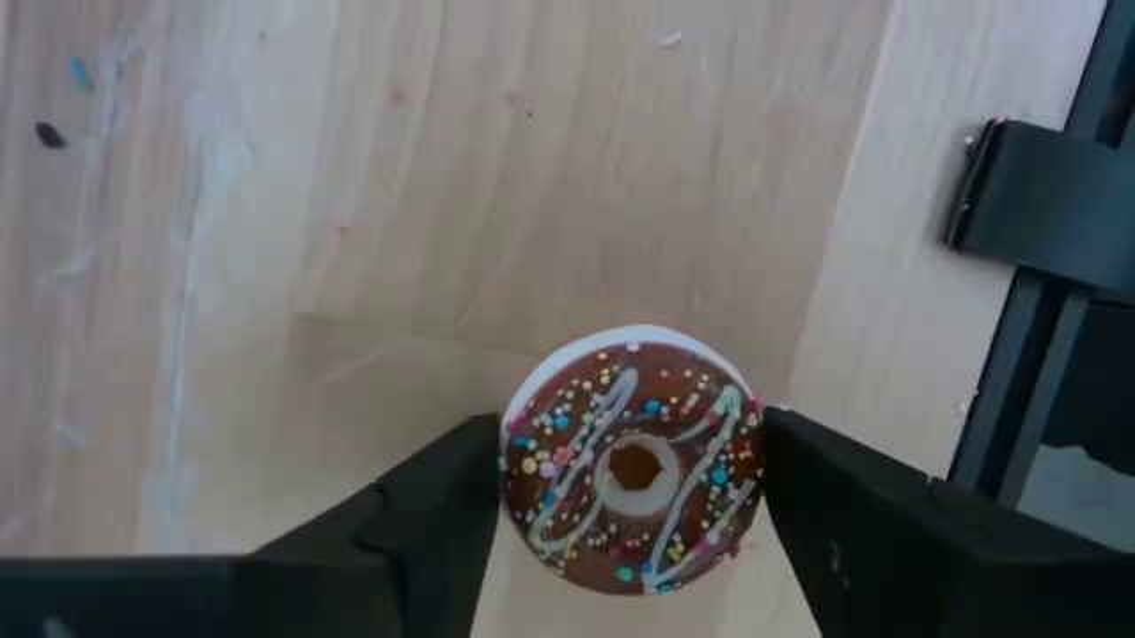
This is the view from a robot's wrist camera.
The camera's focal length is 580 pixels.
[INFO] the tiny brown sprinkled donut distance from viewpoint (inches): 3.8
[INFO] the tiny brown sprinkled donut_width (inches): 1.7
